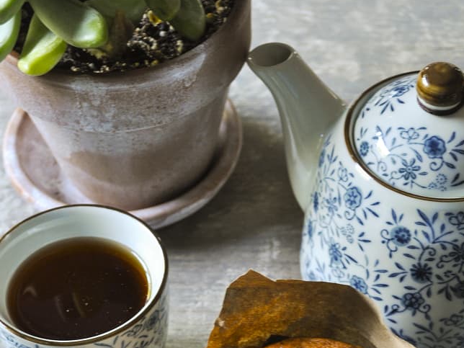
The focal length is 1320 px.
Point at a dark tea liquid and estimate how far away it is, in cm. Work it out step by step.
Location: (76, 290)
Endpoints: (7, 304), (145, 274)
Span in the image = sqrt((145 - 7)^2 + (304 - 274)^2) = 141 px
True span ≈ 5.2 cm
Distance from the camera = focal length * true span / span in the image = 1320 * 5.2 / 141 = 48.7 cm
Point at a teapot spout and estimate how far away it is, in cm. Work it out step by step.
Location: (297, 110)
Endpoints: (281, 42), (305, 208)
Span in the image = sqrt((305 - 281)^2 + (208 - 42)^2) = 168 px
True span ≈ 6.4 cm
Distance from the camera = focal length * true span / span in the image = 1320 * 6.4 / 168 = 50.3 cm
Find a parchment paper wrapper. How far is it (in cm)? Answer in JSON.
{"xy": [363, 329], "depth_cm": 47.2}
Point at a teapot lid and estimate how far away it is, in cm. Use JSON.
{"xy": [438, 134], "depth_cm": 45.0}
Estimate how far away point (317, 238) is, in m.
0.496
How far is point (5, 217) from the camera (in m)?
0.561
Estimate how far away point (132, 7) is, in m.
0.474
